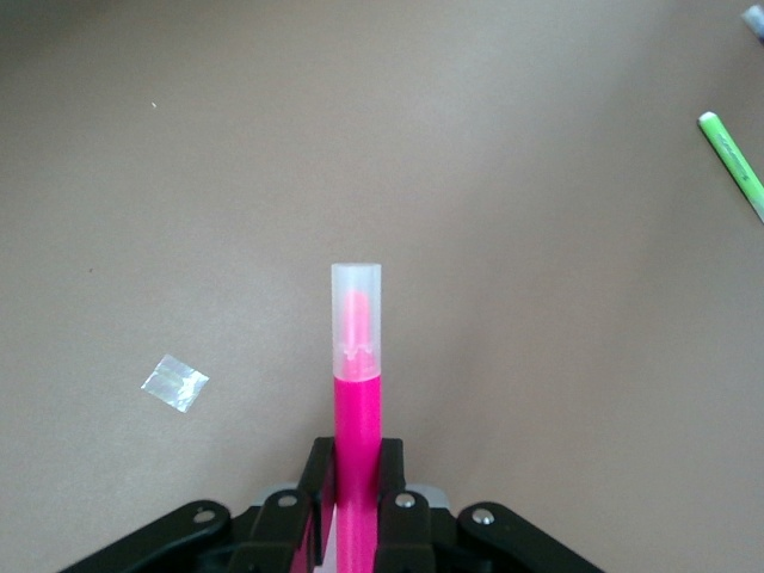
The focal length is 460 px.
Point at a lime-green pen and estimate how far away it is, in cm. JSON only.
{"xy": [709, 122], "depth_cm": 45.9}
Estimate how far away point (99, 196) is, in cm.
29.7
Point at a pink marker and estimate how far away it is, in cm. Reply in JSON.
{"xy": [356, 283], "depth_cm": 13.9}
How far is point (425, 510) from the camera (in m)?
0.114
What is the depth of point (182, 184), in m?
0.313
